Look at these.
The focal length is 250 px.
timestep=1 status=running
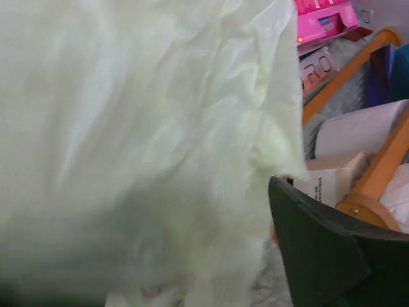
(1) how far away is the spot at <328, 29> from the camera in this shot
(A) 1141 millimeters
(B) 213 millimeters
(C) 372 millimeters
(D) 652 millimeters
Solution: (C)
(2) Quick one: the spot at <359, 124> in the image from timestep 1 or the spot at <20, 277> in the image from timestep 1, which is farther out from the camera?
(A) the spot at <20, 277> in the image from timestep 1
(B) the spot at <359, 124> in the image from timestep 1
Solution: (B)
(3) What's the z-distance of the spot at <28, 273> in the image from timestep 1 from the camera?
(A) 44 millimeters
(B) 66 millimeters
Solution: (B)
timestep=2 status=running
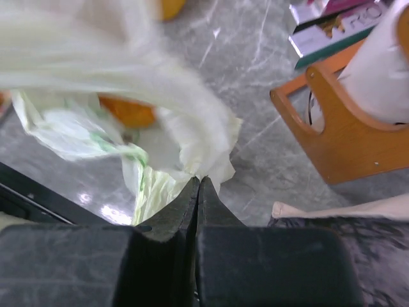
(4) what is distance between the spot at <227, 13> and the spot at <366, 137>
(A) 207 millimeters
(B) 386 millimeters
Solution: (B)
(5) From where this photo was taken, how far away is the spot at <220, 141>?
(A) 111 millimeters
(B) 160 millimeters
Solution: (B)
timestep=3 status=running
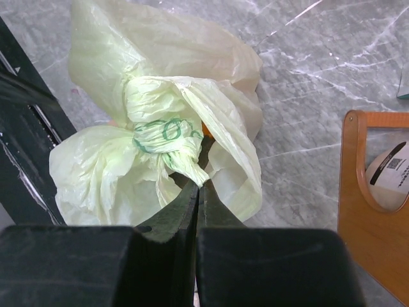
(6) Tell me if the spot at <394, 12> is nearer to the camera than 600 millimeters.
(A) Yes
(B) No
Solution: (A)
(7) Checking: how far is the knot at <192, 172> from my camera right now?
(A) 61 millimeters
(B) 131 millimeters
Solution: (B)
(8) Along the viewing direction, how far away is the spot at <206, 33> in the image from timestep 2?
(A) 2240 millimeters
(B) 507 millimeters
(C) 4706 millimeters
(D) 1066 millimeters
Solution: (B)
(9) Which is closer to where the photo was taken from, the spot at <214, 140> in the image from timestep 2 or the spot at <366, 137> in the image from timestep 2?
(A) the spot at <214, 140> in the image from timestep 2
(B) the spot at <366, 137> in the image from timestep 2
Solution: (A)
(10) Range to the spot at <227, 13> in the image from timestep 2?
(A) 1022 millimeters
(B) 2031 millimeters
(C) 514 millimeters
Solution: (C)
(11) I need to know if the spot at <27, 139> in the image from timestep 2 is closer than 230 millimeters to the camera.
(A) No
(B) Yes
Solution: (A)
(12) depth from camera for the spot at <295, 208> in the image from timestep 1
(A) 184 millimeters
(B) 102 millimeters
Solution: (B)
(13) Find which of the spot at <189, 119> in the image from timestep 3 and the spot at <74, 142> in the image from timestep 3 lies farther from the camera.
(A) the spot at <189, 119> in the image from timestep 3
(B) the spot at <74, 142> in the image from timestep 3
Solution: (B)
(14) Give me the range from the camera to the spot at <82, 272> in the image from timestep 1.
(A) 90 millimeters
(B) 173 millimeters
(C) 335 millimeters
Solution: (A)
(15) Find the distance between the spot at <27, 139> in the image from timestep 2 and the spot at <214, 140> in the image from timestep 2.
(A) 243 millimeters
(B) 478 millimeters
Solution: (B)
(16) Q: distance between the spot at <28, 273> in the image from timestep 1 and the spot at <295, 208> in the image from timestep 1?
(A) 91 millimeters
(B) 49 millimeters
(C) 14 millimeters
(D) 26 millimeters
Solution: (A)
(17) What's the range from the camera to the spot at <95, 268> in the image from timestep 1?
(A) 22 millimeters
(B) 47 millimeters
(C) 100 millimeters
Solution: (C)
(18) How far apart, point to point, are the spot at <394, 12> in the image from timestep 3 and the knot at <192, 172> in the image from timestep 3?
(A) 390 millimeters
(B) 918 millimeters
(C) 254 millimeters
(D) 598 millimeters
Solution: (A)
